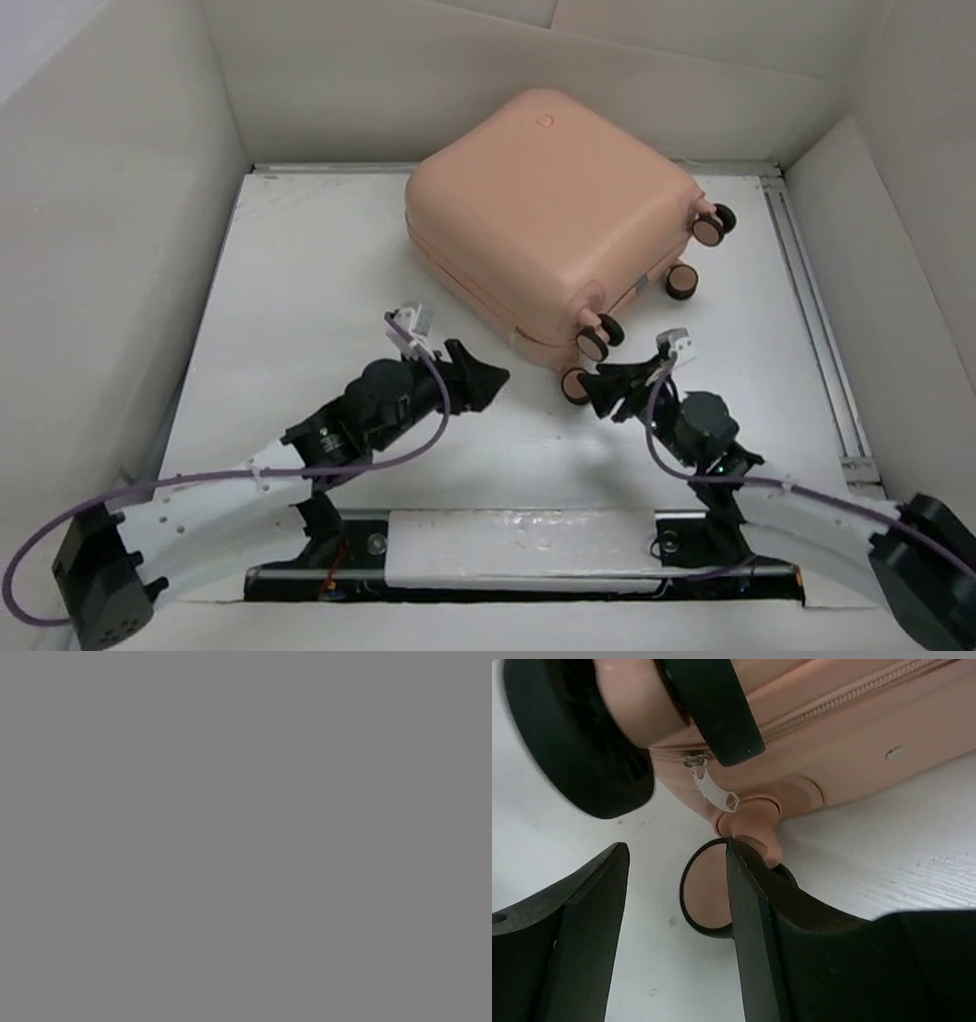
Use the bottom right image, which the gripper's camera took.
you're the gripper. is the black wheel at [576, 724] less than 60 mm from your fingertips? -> No
